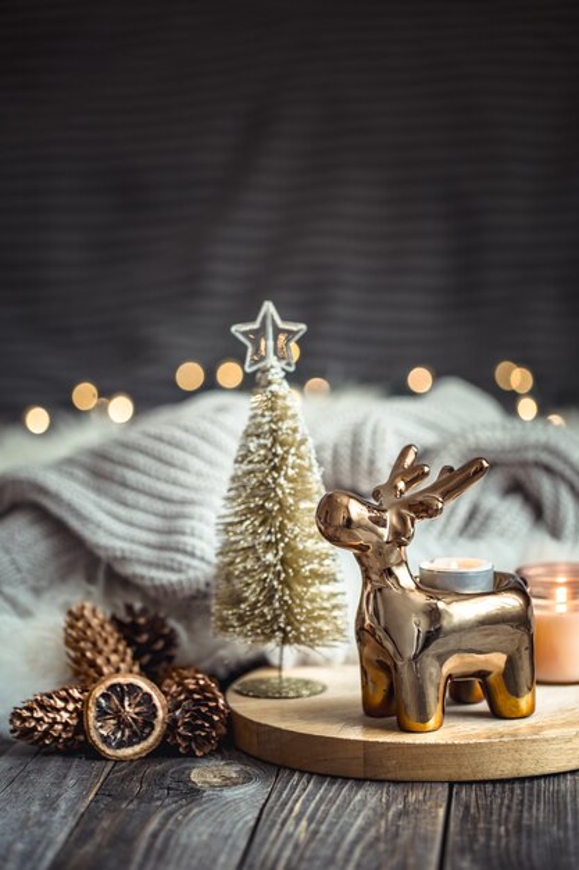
how long is the deer antler at (431, 492) actually, not in the image
It's 6 centimetres long.
how long is the tealight candle at (458, 574) actually, not in the image
It's 4 centimetres long.
Wider than 2.4 centimetres? I mean the dried orange slice at (125, 716). Yes or no?
yes
